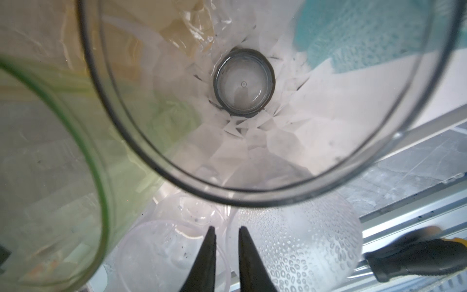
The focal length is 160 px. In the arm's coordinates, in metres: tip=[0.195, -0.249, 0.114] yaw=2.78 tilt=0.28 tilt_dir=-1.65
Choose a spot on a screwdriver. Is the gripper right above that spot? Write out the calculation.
Screwdriver: at (412, 259)
Where the gripper would land: (232, 171)
Gap right in the picture ≈ 0.204 m
Gap up in the picture ≈ -0.089 m
Picture right, in the arm's axes = (cos(yaw), sin(yaw)) = (cos(2.78), sin(2.78)) = (-0.935, 0.354)
Picture up, in the arm's axes = (-sin(yaw), cos(yaw)) = (-0.354, -0.935)
Move = gap right * picture right + gap up * picture up = 0.204 * (-0.935, 0.354) + (-0.089) * (-0.354, -0.935) = (-0.159, 0.155) m
Target = tip + move = (0.195, -0.249) + (-0.159, 0.155) = (0.036, -0.094) m
Length of the move = sqrt((-0.159)^2 + 0.155^2) = 0.222 m
Lined up (within 0.02 m)? 0.222 >= 0.02, so no
